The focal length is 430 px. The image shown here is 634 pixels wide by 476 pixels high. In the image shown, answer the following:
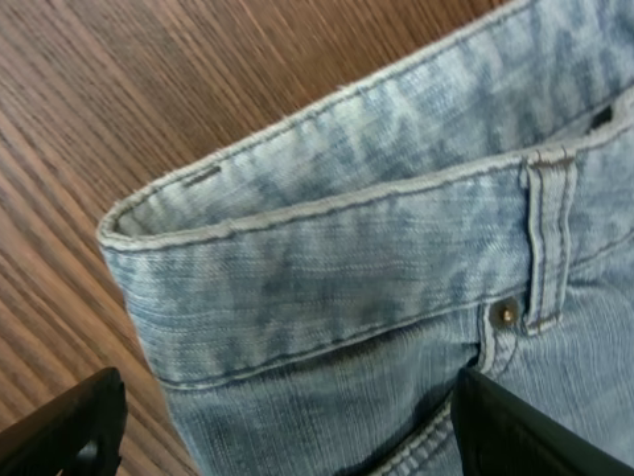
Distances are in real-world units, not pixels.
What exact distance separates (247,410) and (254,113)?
0.077 m

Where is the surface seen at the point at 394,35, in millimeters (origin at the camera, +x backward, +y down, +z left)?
(-118, -55, -21)

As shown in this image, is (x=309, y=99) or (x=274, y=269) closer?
(x=274, y=269)

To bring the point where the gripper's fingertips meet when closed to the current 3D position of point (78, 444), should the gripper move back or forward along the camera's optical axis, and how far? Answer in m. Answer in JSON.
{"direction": "back", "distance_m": 0.022}

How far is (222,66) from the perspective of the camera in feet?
0.368

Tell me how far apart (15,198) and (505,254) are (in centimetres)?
13.0

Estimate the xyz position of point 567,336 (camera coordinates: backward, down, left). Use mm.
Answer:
(-123, 28, -70)

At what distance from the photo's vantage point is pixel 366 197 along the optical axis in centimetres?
9.3

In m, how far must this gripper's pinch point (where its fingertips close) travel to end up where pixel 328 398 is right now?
0.016

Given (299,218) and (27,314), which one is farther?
(27,314)

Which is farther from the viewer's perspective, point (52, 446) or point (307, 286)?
point (307, 286)

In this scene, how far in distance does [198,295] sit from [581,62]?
113 mm

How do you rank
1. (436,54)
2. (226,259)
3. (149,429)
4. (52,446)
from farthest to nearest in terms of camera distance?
(149,429) → (436,54) → (226,259) → (52,446)

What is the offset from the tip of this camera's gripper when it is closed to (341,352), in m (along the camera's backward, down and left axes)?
(-0.009, -0.006, -0.012)

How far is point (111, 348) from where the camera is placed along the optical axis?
129 mm

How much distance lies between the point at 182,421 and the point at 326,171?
0.227ft

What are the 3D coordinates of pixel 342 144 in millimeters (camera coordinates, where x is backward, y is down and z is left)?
(-107, -23, -6)

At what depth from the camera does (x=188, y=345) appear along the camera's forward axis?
92 mm

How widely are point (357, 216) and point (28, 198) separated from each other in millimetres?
90

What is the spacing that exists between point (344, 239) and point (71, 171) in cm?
7.7

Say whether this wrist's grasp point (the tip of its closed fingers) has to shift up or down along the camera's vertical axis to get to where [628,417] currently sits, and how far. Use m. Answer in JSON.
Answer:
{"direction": "down", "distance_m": 0.024}

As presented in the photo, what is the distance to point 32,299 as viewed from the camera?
12.0 centimetres

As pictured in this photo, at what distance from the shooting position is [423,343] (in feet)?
0.365

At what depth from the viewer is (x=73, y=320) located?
0.407ft

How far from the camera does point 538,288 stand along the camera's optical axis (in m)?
0.115

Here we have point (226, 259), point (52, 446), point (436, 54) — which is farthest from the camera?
point (436, 54)

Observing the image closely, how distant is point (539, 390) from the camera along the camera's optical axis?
0.417 ft
